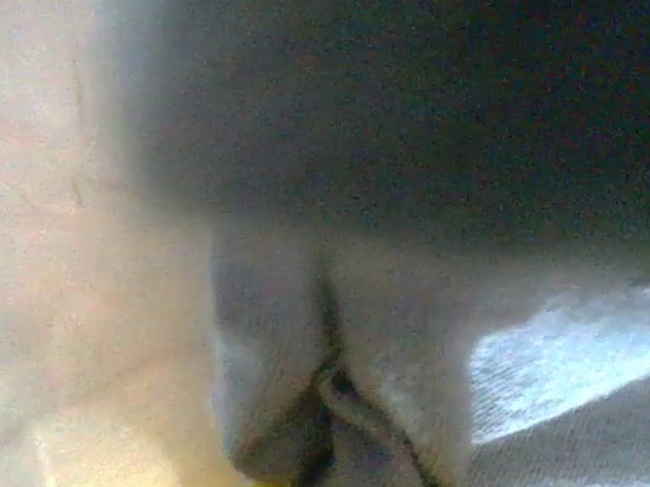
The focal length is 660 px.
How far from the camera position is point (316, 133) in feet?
0.239

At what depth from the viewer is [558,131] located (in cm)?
8.7

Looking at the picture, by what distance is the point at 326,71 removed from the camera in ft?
0.229

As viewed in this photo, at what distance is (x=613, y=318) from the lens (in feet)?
0.368

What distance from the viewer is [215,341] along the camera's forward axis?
79 millimetres

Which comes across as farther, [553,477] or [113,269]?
[553,477]

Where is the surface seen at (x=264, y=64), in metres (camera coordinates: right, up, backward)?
(-0.006, 0.018, -0.067)

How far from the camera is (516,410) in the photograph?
0.371 ft

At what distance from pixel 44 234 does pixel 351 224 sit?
0.115 feet

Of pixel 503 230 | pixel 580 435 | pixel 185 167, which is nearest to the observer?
pixel 185 167

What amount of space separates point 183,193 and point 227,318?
17 mm

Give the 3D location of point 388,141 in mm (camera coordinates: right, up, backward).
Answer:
(7, 12, -77)

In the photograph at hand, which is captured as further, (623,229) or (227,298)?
(623,229)

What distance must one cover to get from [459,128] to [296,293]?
0.028 meters

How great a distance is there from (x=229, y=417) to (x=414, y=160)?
4.0cm

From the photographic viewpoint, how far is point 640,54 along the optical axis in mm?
86

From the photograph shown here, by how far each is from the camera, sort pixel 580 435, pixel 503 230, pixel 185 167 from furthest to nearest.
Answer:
pixel 580 435
pixel 503 230
pixel 185 167

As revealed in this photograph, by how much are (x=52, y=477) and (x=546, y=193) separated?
2.91 inches

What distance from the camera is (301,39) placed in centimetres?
6.7

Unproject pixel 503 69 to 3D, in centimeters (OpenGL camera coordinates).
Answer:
(2.1, 2.1, -7.9)

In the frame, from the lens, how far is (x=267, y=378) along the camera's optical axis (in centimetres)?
8.3

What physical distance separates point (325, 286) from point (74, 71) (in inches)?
1.52
